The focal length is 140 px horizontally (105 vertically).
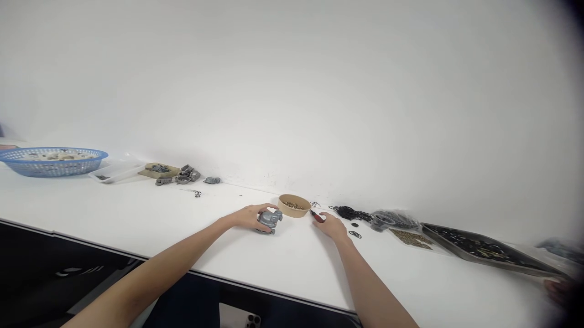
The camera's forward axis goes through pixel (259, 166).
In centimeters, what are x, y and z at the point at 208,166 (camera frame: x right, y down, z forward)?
(-30.3, -0.1, 83.9)

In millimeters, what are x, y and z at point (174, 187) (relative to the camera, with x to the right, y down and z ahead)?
(-392, 127, 650)

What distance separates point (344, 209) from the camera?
2.171ft

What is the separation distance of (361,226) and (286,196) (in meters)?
0.354

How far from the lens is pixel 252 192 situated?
74.4 centimetres

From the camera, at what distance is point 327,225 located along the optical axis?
48.0cm

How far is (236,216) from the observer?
401 millimetres

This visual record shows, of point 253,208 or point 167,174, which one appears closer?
point 253,208

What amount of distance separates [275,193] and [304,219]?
9.07 inches

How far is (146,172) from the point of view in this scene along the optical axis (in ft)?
2.289

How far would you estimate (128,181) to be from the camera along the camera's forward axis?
63.4 cm

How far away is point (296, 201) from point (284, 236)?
25.8 cm

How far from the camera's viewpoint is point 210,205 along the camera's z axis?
575 millimetres

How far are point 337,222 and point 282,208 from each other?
201mm

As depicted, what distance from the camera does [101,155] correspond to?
26.62 inches

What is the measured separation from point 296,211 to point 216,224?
35.5 centimetres

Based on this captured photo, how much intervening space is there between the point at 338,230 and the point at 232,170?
582 mm

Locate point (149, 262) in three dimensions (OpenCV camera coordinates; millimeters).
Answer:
(-215, 247, 275)

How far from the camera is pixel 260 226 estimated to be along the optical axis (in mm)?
410
